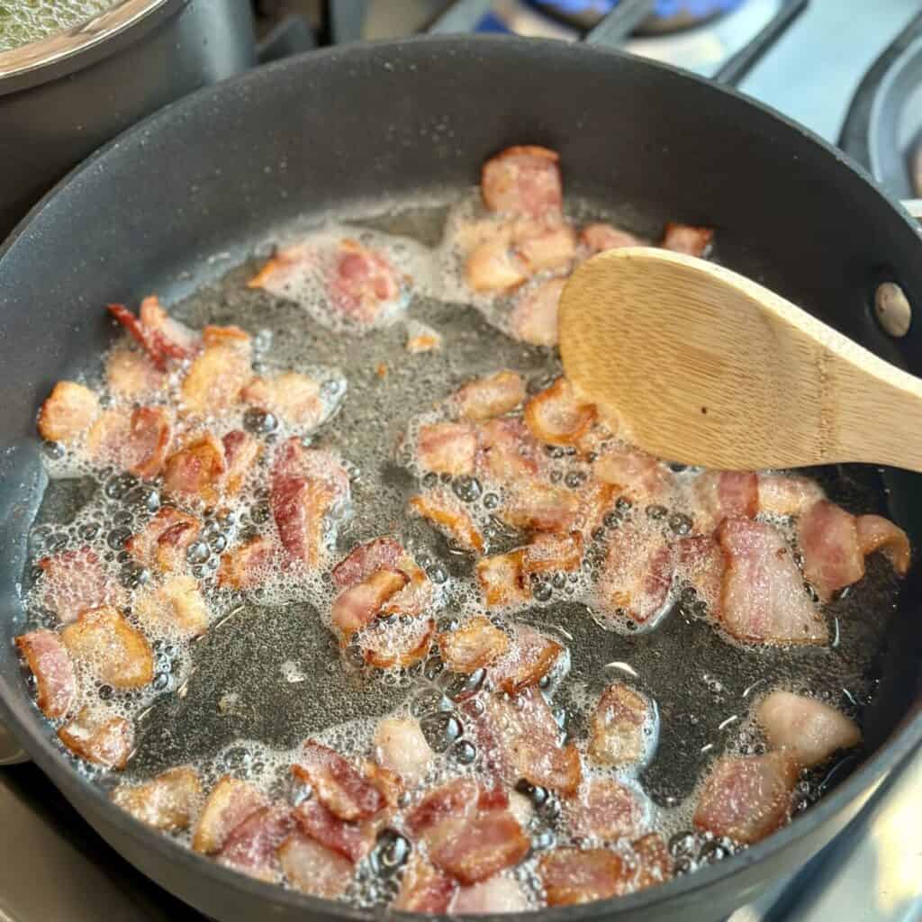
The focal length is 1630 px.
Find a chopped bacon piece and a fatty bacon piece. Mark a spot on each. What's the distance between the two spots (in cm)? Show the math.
Chopped bacon piece: at (764, 588), depth ≈ 40.2 cm
Fatty bacon piece: at (306, 499), depth ≈ 41.9 cm
Gap in the image plane ≈ 11.6 cm
Depth gap = 41.9 - 40.2 = 1.7 cm
Straight-line distance = √(gap in the image plane² + depth gap²) = √(11.6² + 1.7²) = 11.7 cm
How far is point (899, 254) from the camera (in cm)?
41.0
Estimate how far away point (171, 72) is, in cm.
42.5
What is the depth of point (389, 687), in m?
0.39
